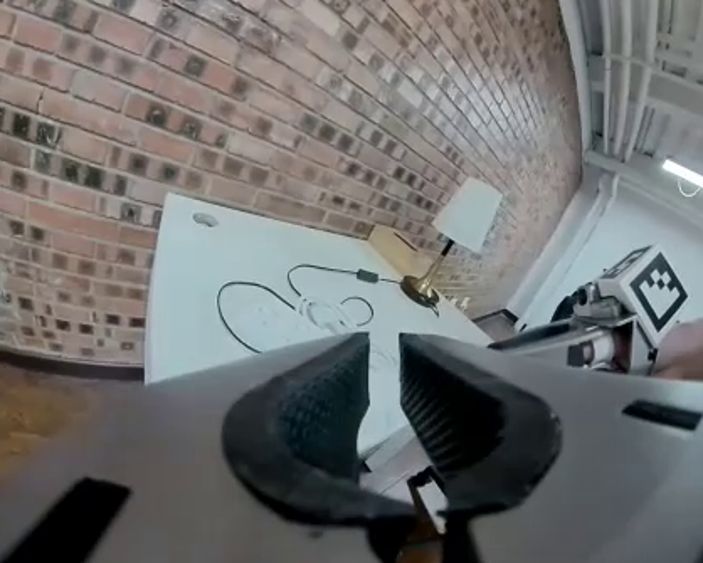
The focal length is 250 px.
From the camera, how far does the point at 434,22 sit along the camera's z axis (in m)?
0.482

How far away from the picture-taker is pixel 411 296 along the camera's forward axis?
2.359ft

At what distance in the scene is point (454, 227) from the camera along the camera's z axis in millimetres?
617

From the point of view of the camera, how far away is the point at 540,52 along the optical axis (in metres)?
0.731

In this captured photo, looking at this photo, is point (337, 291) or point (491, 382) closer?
point (491, 382)

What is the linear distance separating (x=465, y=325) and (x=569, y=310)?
29.8cm

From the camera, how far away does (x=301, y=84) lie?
0.490m

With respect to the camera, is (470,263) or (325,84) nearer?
(325,84)

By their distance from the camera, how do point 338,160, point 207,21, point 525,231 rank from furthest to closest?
point 525,231 → point 338,160 → point 207,21

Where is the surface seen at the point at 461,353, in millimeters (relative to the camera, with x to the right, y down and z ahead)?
(41, 29, 94)

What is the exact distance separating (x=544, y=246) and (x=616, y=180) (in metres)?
1.321

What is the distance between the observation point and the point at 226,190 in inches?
23.27

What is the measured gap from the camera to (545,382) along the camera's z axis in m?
0.065

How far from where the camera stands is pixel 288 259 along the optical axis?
58.1cm

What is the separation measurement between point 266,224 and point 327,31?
1.714 feet

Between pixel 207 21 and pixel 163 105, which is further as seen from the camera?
pixel 163 105

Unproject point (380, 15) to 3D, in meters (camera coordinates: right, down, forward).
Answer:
(0.056, -0.679, 0.424)

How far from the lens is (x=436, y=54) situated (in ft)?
1.851

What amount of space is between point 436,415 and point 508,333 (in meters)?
3.637

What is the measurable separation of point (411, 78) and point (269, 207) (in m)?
0.587

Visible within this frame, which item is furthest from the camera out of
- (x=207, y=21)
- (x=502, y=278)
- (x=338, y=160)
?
(x=502, y=278)

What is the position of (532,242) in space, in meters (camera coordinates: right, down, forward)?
(2.068, -0.352, 2.466)

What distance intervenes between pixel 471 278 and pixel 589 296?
6.014 ft
